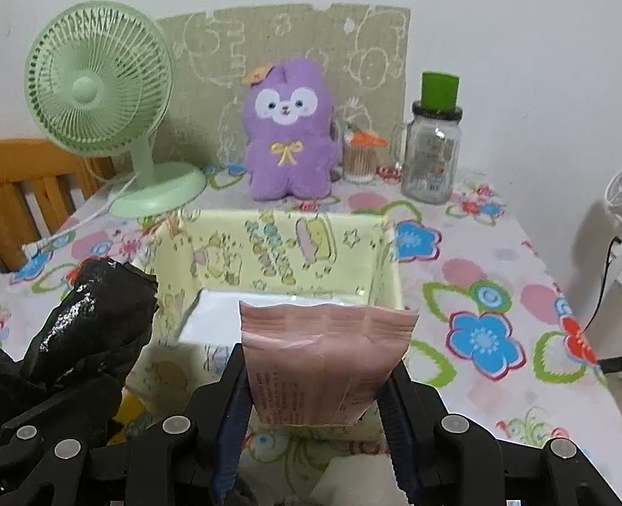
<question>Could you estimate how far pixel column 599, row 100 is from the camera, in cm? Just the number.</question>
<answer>50.6</answer>
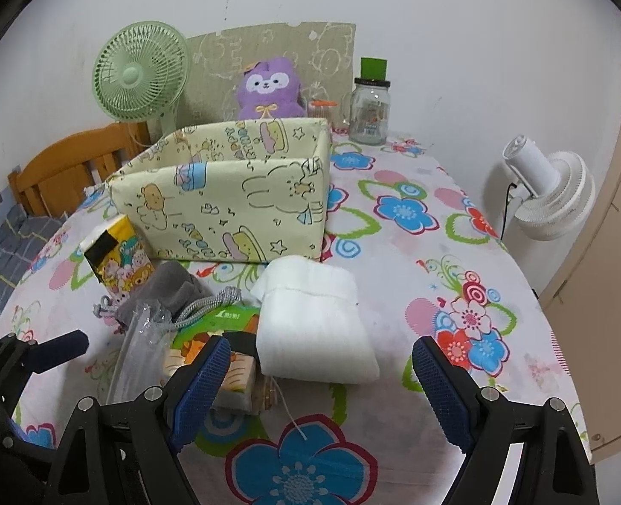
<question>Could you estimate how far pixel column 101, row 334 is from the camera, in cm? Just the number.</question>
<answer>17.3</answer>
